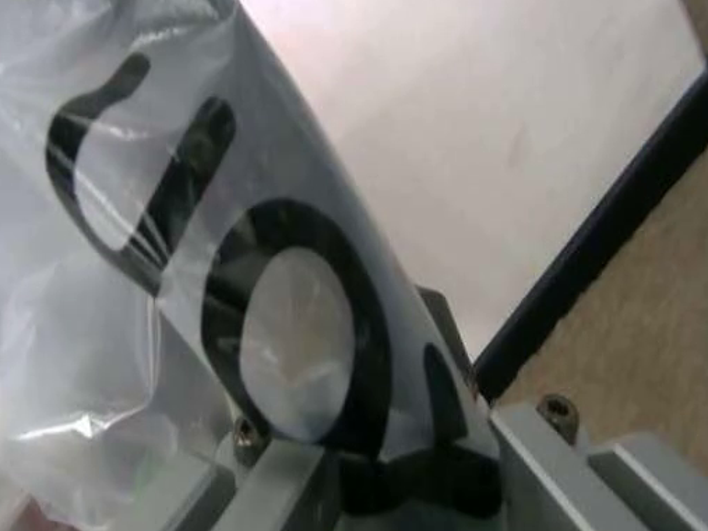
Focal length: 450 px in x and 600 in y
What's the distance from my viewpoint to point (563, 308)? 51.4 cm
If I'm looking through this camera, how far away is point (464, 245)? 46.9 cm
Work out how far point (545, 255) is from the camera's viewpoint. 49.7 cm
Point (545, 255) and point (464, 245): distance? 9.5 cm
Please estimate how far point (489, 18) lies from point (563, 308). 24.9 cm
I'd like the distance from the camera to point (476, 17). 40.9 cm
